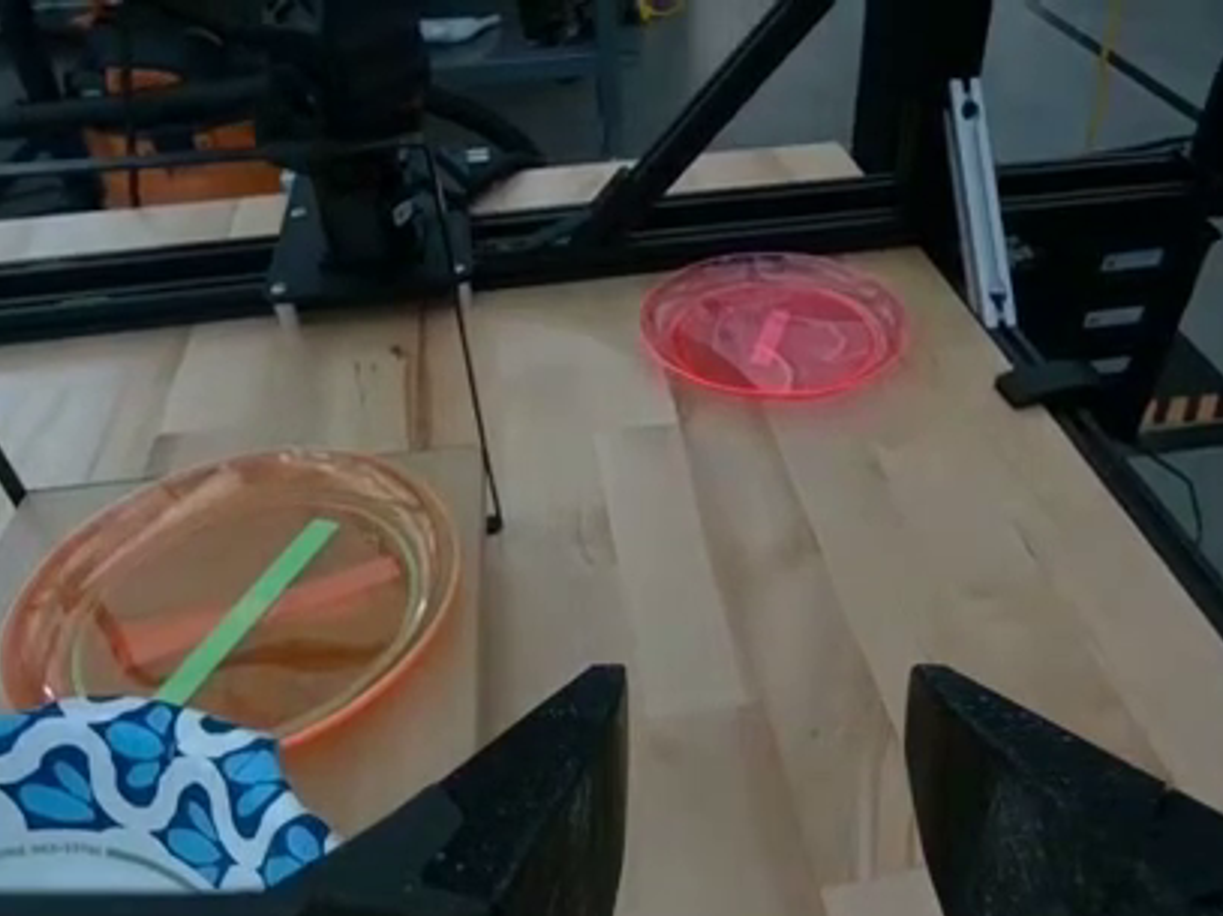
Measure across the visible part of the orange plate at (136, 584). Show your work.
Physical size ~ 15.4 cm
Edges: (44, 562), (444, 615)
Size in pixels = sqrt((444 - 44)**2 + (615 - 562)**2) = 403 px
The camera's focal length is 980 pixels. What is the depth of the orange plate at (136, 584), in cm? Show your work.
Depth = focal length * physical size / size in pixels = 980 * 15.4 / 403 = 37.4 cm
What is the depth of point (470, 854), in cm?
6.5
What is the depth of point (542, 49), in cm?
283.7
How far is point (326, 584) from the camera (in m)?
0.367
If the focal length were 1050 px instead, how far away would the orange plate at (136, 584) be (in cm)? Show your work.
Depth = focal length * physical size / size in pixels = 1050 * 15.4 / 403 = 40.1 cm
